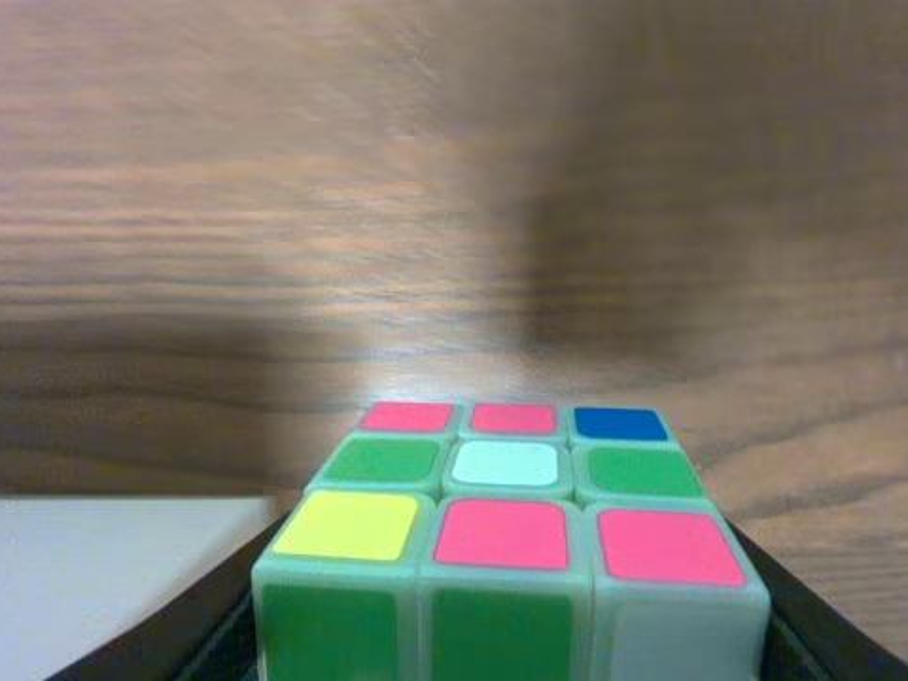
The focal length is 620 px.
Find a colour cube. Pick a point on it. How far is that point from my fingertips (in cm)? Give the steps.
Where the fingertips would meet: pixel (498, 563), depth ~ 9.5 cm
Colour cube: pixel (570, 576), depth ~ 6.8 cm
Forward = object depth - fingertip depth = 6.8 - 9.5 = -2.7 cm
Right of the fingertips ~ 0.8 cm
Down from the fingertips ~ -0.8 cm
Distance = sqrt(forward**2 + right**2 + down**2) = sqrt((-2.7)**2 + 0.8**2 + (-0.8)**2) = 2.9 cm
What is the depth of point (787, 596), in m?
0.069
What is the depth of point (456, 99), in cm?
19.3
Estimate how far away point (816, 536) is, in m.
0.201
